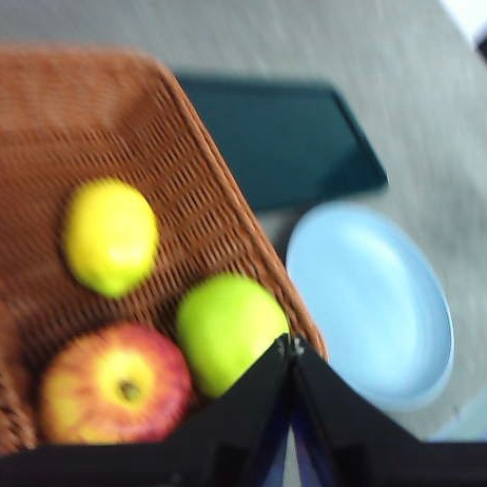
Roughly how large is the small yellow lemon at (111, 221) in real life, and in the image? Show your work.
Physical size ≈ 7.8 cm
Opposite edges: (111, 178), (111, 297)
Apparent size = 297 − 178 = 119 px
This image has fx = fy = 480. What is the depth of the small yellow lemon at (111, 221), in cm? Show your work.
Distance = focal length × physical size / apparent size = 480 × 7.8 / 119 = 31.5 cm
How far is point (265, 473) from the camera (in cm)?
9.1
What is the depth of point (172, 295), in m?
0.352
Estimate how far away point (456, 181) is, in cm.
68.9
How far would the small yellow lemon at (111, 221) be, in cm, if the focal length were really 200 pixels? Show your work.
Distance = focal length × physical size / apparent size = 200 × 7.8 / 119 = 13.1 cm
